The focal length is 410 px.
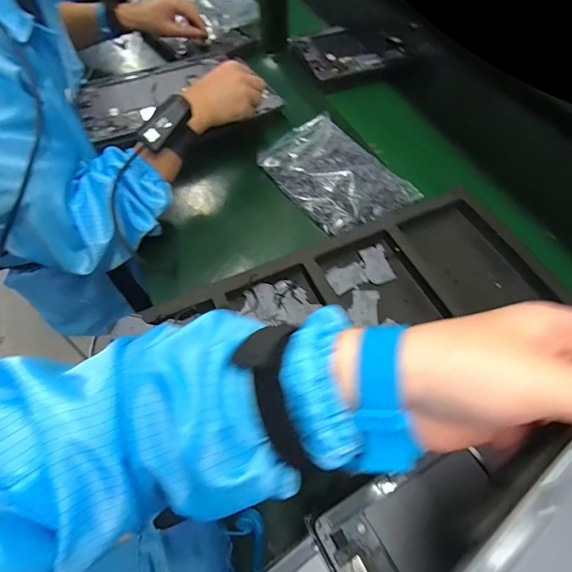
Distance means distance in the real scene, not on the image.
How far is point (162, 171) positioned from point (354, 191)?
252mm

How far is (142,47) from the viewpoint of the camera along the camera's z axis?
2.689ft

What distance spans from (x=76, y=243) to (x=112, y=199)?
0.065 m

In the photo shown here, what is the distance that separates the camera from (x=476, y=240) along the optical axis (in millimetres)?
514

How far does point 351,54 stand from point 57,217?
58.1 centimetres

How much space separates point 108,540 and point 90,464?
0.043m

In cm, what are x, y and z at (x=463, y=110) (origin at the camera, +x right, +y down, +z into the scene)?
(33.2, -32.7, 75.8)

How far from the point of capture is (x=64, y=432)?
0.666 feet

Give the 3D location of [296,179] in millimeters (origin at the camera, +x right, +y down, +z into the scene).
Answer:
(15, -154, 585)

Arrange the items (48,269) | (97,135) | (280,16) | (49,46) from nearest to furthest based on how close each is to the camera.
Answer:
(49,46), (97,135), (48,269), (280,16)

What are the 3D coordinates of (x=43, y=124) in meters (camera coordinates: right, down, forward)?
(-0.251, -0.167, 0.420)

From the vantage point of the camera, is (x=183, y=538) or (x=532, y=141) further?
(x=532, y=141)

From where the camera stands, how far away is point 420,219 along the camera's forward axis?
515 mm

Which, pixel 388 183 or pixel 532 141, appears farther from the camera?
pixel 532 141

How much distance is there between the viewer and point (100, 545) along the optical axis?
20.7 cm

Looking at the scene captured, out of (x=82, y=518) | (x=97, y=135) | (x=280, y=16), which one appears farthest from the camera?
(x=280, y=16)

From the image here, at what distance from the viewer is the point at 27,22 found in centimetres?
44.0

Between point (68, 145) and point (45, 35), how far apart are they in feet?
0.435

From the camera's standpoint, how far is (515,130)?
0.746 metres

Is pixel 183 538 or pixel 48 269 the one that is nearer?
pixel 183 538

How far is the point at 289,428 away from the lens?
0.195m

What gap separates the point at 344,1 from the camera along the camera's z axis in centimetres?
103.5

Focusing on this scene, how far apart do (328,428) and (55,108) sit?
0.488m
